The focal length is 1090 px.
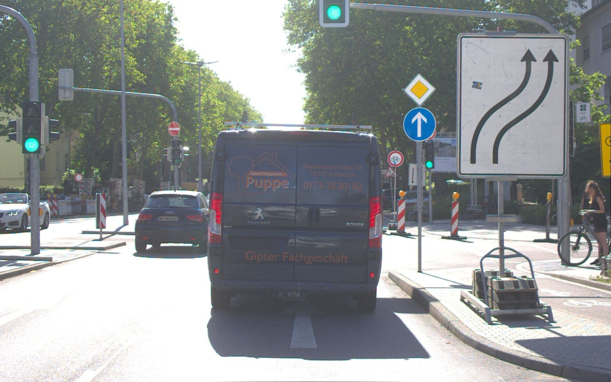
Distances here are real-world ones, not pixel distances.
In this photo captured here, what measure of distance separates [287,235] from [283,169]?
74 centimetres

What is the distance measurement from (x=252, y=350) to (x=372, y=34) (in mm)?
54404

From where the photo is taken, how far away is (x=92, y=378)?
8479 millimetres

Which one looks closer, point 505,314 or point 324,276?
point 505,314

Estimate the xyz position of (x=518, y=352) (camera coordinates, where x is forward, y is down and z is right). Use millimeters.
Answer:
(9588, 1441, 1893)

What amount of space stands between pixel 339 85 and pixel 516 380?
179 ft

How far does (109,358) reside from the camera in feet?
31.1

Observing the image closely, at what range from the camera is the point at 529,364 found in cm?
899

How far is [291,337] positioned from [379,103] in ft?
178

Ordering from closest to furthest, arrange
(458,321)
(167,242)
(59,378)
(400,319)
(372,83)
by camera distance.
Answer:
(59,378) → (458,321) → (400,319) → (167,242) → (372,83)

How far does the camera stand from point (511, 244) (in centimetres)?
3201

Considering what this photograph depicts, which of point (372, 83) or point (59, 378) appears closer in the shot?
point (59, 378)

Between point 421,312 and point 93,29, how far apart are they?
2335 inches

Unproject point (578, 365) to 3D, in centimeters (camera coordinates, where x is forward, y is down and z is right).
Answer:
(873, 142, 220)

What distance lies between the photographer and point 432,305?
45.1ft

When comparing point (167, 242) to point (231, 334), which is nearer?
point (231, 334)

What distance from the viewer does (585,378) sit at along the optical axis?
8.35m

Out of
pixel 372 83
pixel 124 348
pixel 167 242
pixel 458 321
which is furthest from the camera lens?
pixel 372 83

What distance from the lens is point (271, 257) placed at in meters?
12.2

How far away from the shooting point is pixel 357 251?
1221 cm

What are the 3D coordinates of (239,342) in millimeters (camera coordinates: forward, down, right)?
(10611, 1498, -618)

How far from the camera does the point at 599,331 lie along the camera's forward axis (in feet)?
35.1

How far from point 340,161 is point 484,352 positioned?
3094 millimetres
